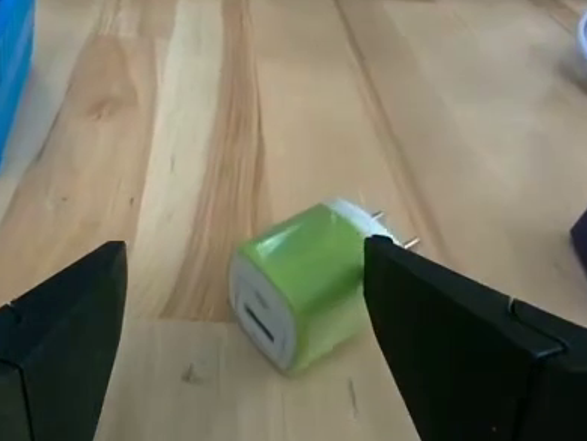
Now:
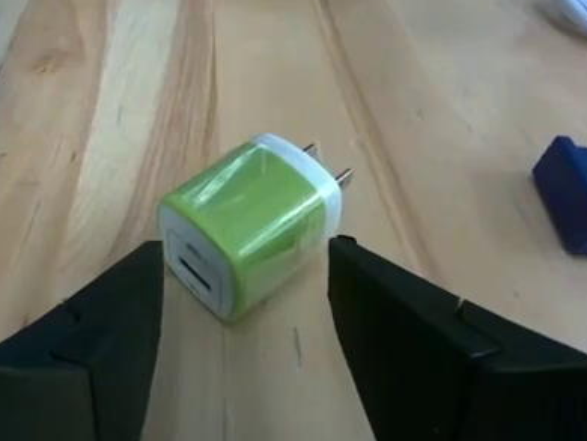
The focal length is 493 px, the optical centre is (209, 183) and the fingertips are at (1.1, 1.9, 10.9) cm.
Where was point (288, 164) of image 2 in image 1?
[356, 227]
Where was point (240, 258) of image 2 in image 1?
[304, 309]
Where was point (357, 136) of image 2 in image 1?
[398, 191]
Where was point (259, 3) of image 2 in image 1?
[299, 59]
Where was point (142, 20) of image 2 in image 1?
[189, 71]
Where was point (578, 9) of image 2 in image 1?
out of view
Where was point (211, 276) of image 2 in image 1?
[275, 326]
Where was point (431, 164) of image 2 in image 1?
[471, 222]
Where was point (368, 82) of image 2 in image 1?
[406, 138]
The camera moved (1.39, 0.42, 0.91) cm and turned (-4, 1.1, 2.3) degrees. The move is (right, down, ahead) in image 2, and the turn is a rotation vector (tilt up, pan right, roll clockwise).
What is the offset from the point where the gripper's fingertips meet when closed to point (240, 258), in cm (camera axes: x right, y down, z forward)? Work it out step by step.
In image 1: (304, 309)
Lens distortion: small
With the camera's turn undone = (304, 309) rotated by (4, -1.1, -2.3) degrees = (297, 269)
Parallax in x = 297 - 240 = 57 px
Pixels from centre = 297 - 209 = 88 px
Depth = (focal length · move right - pixels from centre · move ahead) / parallax = (493 · 1.39 - 88 · 0.91) / 57 = (685.27 - 80.08) / 57 = 605.19 / 57 = 10.6 cm
Right of the camera = (x - centre x) · depth / focal length = (240 - 209) · 10.6 / 493 = 0.7 cm
Down from the camera = (y - centre y) · depth / focal length = (258 - 183) · 10.6 / 493 = 1.6 cm
From the fingertips = (right, down, depth) - fingertips = (0.7, 1.6, 10.6) - (1.1, 1.9, 10.9) = (-0.4, -0.3, -0.3) cm
Between the fingers? yes
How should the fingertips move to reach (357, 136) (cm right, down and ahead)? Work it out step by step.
In image 1: (398, 191)
Lens distortion: small
With the camera's turn undone = (398, 191) rotated by (4, -1.1, -2.3) degrees = (387, 149)
Parallax in x = 387 - 357 = 30 px
Pixels from centre = 387 - 209 = 178 px
Depth = (focal length · move right - pixels from centre · move ahead) / parallax = (493 · 1.39 - 178 · 0.91) / 30 = (685.27 - 161.98) / 30 = 523.29 / 30 = 17.4 cm
Right of the camera = (x - centre x) · depth / focal length = (357 - 209) · 17.4 / 493 = 5.2 cm
Down from the camera = (y - centre y) · depth / focal length = (136 - 183) · 17.4 / 493 = -1.7 cm
From the fingertips = (right, down, depth) - fingertips = (5.2, -1.7, 17.4) - (1.1, 1.9, 10.9) = (4.1, -3.6, 6.5) cm
Between the fingers? no
